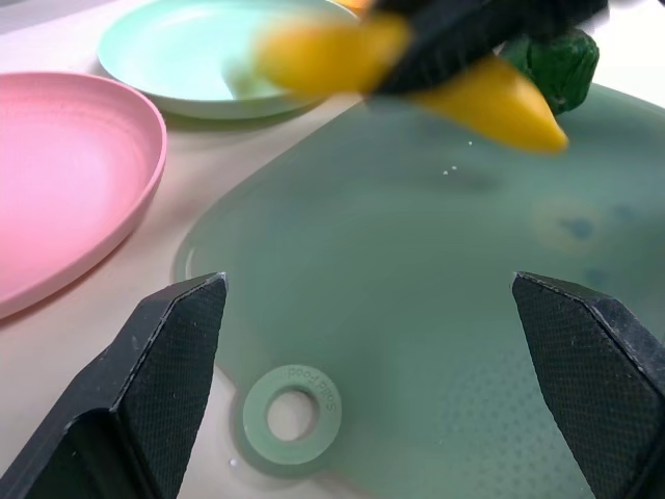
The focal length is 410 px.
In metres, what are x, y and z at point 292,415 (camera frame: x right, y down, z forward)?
(-0.014, 0.059, 0.146)

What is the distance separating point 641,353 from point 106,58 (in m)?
0.345

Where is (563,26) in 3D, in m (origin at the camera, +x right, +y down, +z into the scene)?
(0.080, -0.078, 0.139)

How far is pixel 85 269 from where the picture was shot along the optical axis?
0.607ft

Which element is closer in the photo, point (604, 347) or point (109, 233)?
point (604, 347)

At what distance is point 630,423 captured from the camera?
0.061 meters

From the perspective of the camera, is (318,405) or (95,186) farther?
(95,186)

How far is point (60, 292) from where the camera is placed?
18.6 cm

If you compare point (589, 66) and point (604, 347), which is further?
point (589, 66)

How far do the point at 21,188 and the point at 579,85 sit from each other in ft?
1.070

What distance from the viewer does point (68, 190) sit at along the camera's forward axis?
225 mm

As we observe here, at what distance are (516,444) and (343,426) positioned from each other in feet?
0.195

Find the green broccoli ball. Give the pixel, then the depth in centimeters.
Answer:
(561,64), 23.2 centimeters

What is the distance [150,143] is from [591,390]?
0.809ft

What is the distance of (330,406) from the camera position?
14.8 centimetres

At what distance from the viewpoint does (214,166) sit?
0.796 feet

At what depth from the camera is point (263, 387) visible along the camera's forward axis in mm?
152

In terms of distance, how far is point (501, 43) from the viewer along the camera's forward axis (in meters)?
0.136
